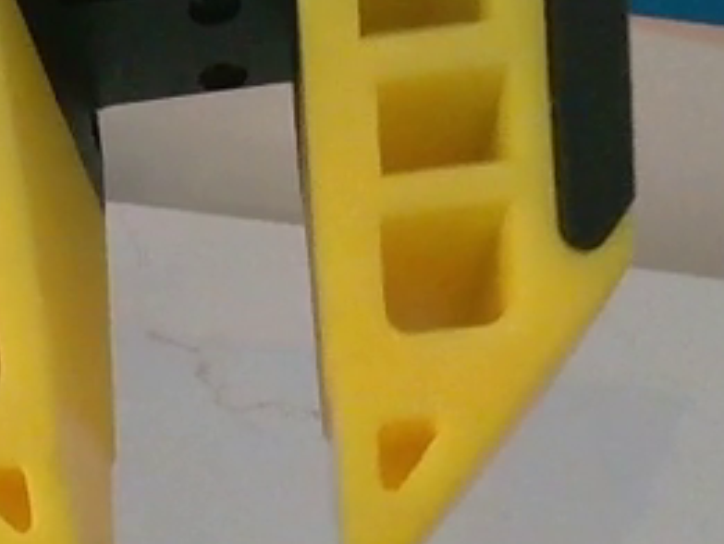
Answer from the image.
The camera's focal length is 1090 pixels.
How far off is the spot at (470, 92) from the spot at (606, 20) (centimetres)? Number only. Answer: 1
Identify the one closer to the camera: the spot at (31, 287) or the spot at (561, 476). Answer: spot at (31, 287)
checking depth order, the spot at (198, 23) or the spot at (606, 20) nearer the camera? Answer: spot at (606, 20)
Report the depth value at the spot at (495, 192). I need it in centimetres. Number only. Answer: 9
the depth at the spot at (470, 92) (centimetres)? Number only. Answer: 9
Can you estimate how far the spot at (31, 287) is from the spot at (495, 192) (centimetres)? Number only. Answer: 4
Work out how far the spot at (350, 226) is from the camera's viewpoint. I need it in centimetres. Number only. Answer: 9
